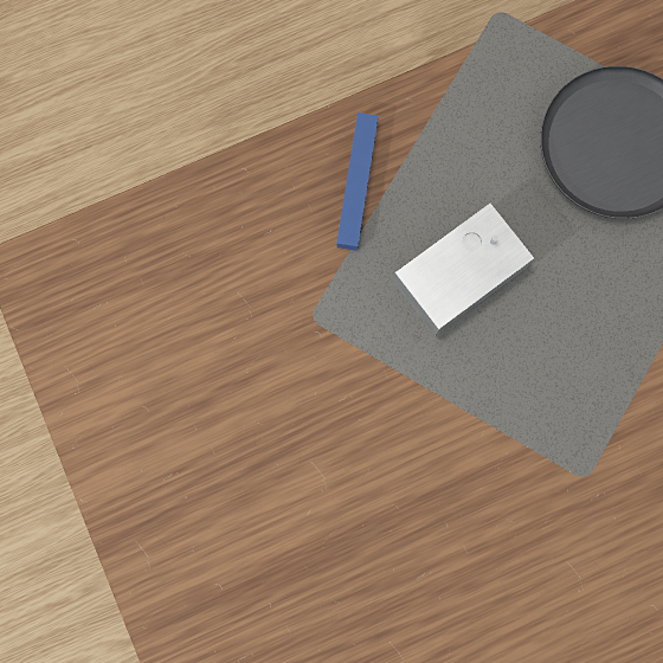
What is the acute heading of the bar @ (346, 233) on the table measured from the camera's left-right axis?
81 deg
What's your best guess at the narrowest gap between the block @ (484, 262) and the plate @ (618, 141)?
0.07 meters
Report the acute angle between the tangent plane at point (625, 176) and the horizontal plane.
0 deg
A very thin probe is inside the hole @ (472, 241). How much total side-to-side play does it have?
0.02 meters
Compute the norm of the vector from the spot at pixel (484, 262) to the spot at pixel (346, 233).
0.14 meters
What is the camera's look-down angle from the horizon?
80 deg
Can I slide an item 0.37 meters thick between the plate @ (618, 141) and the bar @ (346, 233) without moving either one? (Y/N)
N
